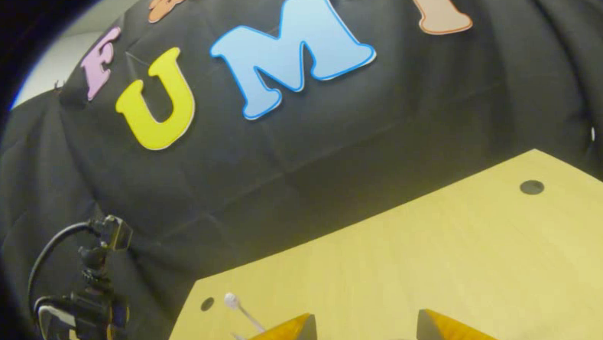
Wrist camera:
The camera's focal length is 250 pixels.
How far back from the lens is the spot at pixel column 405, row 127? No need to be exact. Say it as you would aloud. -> Fifty-two centimetres.
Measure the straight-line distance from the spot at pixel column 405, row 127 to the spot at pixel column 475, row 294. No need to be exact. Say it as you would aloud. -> Forty-one centimetres.
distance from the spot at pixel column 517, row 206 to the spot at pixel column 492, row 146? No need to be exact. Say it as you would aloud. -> Twenty-four centimetres.
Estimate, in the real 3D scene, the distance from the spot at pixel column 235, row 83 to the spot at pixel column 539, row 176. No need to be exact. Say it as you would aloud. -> Seventy-three centimetres.
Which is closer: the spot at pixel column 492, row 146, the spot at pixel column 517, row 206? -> The spot at pixel column 517, row 206.
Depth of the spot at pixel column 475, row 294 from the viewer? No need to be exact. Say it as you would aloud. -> Twenty-two centimetres.
